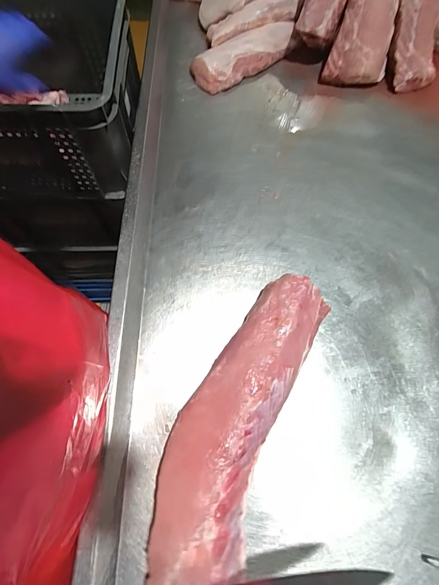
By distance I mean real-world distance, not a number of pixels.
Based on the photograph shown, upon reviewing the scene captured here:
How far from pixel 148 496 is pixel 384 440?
0.353 metres

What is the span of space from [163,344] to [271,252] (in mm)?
260

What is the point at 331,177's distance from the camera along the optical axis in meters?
0.678

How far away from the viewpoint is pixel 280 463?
0.479 metres

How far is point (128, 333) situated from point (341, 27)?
87.7 cm

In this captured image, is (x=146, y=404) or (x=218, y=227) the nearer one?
(x=146, y=404)

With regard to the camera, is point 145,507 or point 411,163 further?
point 411,163

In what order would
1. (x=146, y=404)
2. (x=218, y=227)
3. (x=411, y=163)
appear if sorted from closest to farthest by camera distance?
(x=146, y=404) → (x=218, y=227) → (x=411, y=163)

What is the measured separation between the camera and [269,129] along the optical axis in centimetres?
73.7

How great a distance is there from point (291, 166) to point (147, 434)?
0.601 m

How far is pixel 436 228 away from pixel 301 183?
0.280 m

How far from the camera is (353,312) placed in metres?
0.570

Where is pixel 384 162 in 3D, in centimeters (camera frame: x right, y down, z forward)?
(36.4, -28.9, 70.5)

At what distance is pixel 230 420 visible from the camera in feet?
1.443

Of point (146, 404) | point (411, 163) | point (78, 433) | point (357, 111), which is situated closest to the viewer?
point (78, 433)

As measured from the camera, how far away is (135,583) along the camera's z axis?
421 millimetres

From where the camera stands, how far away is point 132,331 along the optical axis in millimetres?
532

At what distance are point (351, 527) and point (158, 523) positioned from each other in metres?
0.263

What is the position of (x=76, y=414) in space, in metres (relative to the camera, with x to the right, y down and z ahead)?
(-0.134, 0.113, 0.298)

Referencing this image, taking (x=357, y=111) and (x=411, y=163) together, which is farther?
(x=357, y=111)

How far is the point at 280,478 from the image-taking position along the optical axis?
1.556ft

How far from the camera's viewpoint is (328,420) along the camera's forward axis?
0.505 m

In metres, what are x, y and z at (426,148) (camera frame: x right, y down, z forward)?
(0.480, -0.335, 0.742)
